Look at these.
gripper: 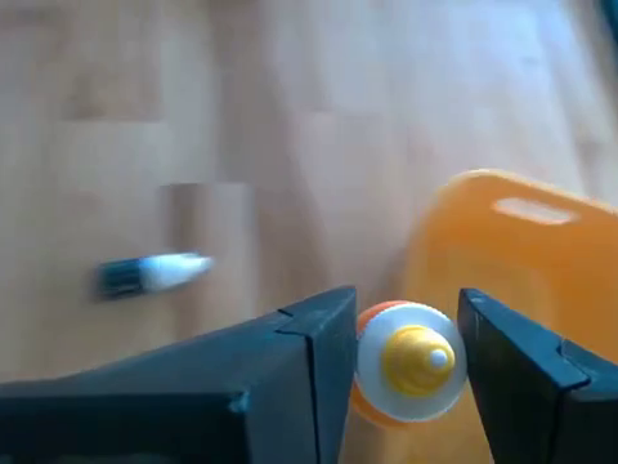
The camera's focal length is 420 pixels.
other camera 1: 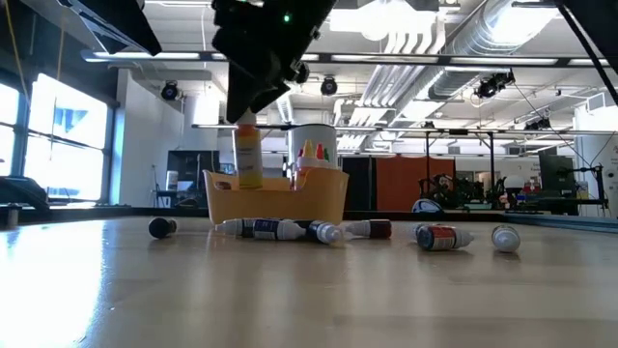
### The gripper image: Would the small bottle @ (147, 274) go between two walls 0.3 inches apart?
Nope

